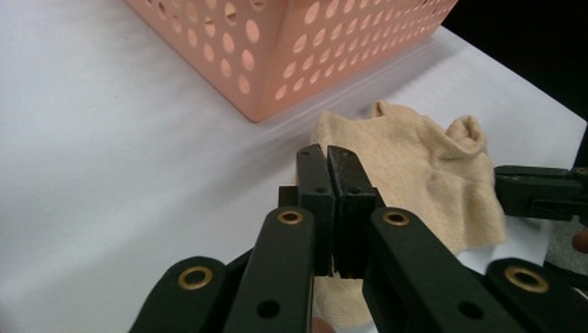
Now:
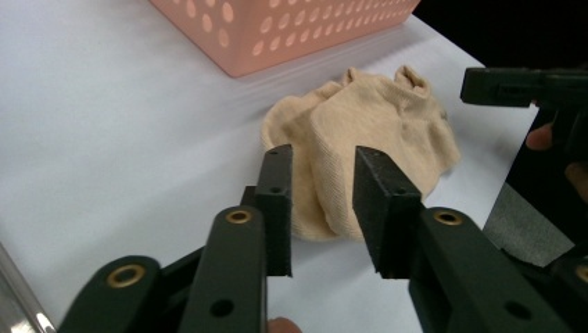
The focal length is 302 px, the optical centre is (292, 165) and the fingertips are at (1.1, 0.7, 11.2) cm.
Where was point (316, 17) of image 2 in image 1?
[342, 51]
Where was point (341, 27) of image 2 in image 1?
[367, 54]
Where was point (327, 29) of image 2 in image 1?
[353, 59]
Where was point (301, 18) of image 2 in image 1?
[326, 55]
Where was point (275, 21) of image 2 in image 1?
[299, 63]
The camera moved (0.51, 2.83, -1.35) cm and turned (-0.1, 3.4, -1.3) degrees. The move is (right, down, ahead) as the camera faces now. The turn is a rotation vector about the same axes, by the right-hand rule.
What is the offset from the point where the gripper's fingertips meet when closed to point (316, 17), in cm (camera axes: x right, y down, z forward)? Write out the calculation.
Same point in image 1: (342, 51)
Lens distortion: small
Without the rotation = (342, 51) rotated by (0.1, -3.4, 1.3) degrees = (326, 52)
Shift in y = 52 - 17 = 35 px
Pixels from centre = 52 - 165 = -113 px
Depth = (focal length * move down - pixels from centre * move ahead) / shift = (302 * 2.83 - (-113) * (-1.35)) / 35 = (854.66 - 152.55) / 35 = 702.11 / 35 = 20.1 cm
Right of the camera ~ 1.7 cm
Down from the camera ~ -10.0 cm
From the fingertips = (right, down, depth) - fingertips = (1.7, -10.0, 20.1) - (1.1, 0.7, 11.2) = (0.6, -10.7, 8.9) cm
Would the fingertips close on that exact spot? no
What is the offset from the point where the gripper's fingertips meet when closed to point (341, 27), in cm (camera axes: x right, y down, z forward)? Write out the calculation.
Same point in image 1: (367, 54)
Lens distortion: small
Without the rotation = (367, 54) rotated by (0.1, -3.4, 1.3) degrees = (351, 56)
Shift in y = 56 - 27 = 29 px
Pixels from centre = 56 - 165 = -109 px
Depth = (focal length * move down - pixels from centre * move ahead) / shift = (302 * 2.83 - (-109) * (-1.35)) / 29 = (854.66 - 147.15) / 29 = 707.51 / 29 = 24.4 cm
Right of the camera ~ 4.0 cm
Down from the camera ~ -11.3 cm
From the fingertips = (right, down, depth) - fingertips = (4.0, -11.3, 24.4) - (1.1, 0.7, 11.2) = (2.9, -12.0, 13.2) cm
Would the fingertips close on that exact spot? no
